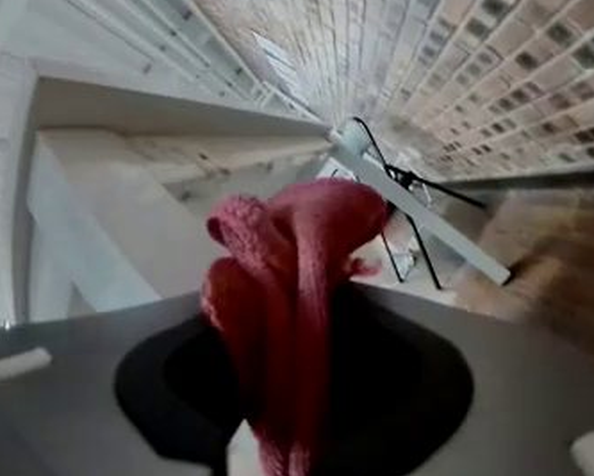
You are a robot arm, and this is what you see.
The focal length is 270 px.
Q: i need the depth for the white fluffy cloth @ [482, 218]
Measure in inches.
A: I can't see the white fluffy cloth here.
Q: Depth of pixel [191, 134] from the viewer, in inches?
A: 8.5 inches
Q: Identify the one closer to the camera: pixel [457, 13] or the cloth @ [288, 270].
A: the cloth @ [288, 270]
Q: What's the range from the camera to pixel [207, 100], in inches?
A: 7.8 inches
